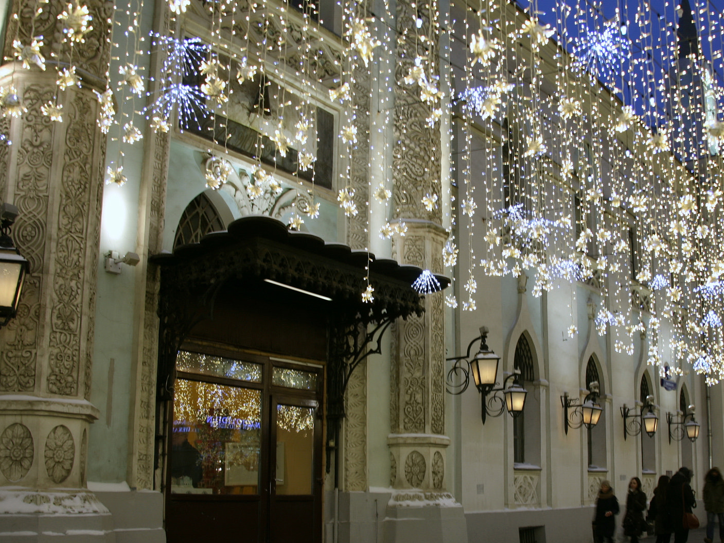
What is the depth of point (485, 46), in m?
6.91
